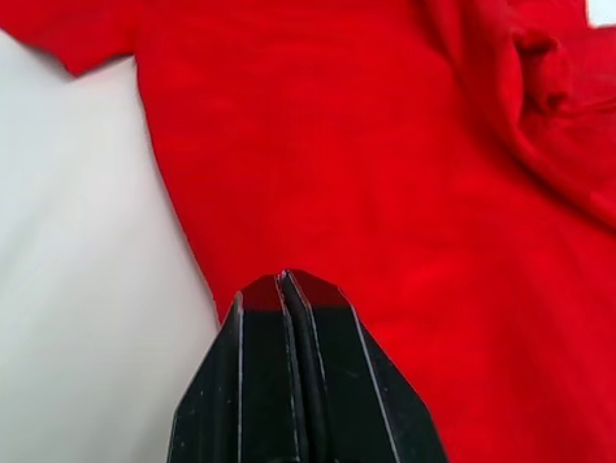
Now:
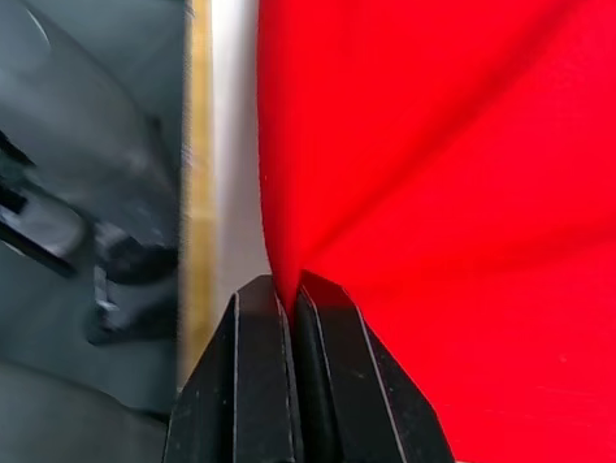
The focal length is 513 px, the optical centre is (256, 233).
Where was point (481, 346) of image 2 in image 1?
out of view
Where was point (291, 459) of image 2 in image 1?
on the gripper
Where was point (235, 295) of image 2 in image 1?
on the gripper
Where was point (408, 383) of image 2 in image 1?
on the gripper
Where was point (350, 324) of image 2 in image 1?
on the gripper
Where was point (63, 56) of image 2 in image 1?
out of view
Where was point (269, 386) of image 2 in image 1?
on the gripper
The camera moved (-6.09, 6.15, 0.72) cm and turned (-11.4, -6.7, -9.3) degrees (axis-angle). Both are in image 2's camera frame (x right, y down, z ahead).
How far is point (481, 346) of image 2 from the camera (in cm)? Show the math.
Same point in image 1: out of view, so can't triangulate
Depth ≈ 11.0 cm
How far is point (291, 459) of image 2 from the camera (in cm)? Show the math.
Same point in image 1: it moves with the camera, so can't triangulate
Depth ≈ 5.6 cm
